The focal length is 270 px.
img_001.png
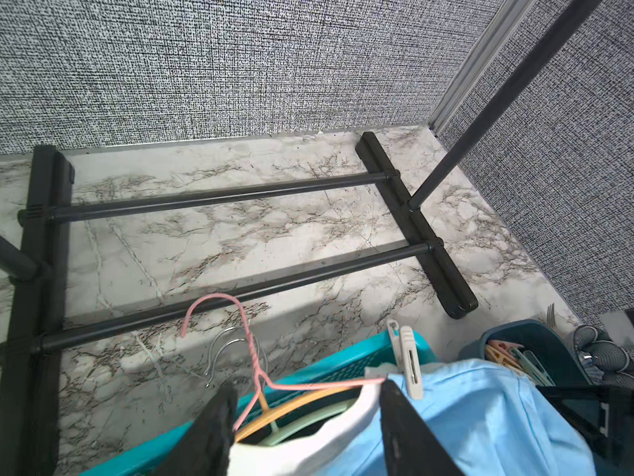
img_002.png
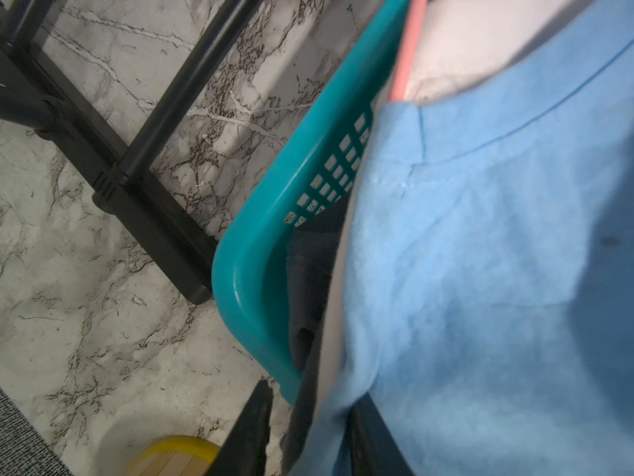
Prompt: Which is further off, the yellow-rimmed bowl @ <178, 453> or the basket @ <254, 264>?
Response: the yellow-rimmed bowl

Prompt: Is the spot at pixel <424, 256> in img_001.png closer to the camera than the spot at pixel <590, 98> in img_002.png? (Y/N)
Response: N

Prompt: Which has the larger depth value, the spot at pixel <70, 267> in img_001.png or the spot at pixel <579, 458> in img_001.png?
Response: the spot at pixel <70, 267> in img_001.png

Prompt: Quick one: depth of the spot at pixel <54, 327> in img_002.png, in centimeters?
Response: 25.1 centimeters

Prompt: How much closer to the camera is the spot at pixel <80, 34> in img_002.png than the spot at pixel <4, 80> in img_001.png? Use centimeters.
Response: 10.9 centimeters

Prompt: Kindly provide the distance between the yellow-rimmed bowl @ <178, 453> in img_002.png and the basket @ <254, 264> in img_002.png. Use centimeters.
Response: 22.7 centimeters

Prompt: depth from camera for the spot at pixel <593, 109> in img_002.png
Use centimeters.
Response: 8.9 centimeters

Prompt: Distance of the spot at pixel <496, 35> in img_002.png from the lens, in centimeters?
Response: 8.6 centimeters

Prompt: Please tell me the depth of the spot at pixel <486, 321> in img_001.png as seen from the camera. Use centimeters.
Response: 46.1 centimeters

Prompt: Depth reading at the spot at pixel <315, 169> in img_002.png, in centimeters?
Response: 11.0 centimeters

